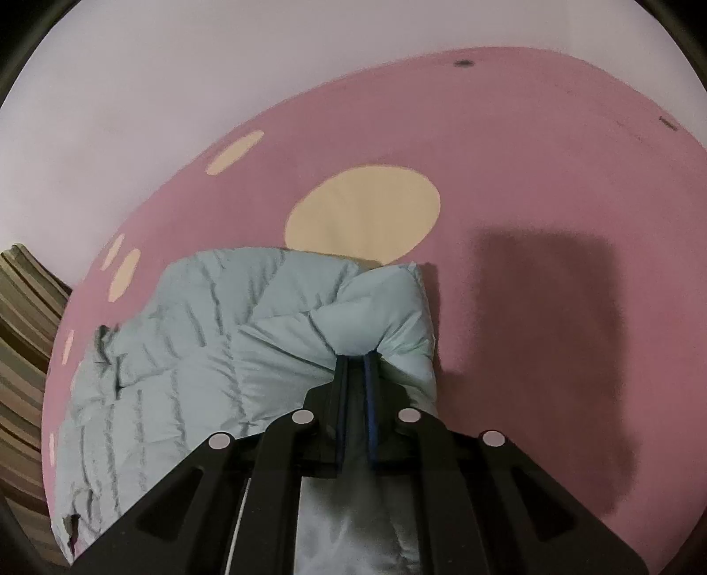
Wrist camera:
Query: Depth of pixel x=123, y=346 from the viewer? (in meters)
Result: 0.203 meters
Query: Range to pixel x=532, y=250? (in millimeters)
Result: 133 millimeters
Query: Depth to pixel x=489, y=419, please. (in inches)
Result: 4.1 inches
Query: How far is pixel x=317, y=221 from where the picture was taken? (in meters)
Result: 0.205 meters
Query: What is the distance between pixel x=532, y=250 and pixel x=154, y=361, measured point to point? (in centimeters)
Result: 27.9 centimeters
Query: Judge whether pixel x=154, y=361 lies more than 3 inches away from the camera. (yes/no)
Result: Yes
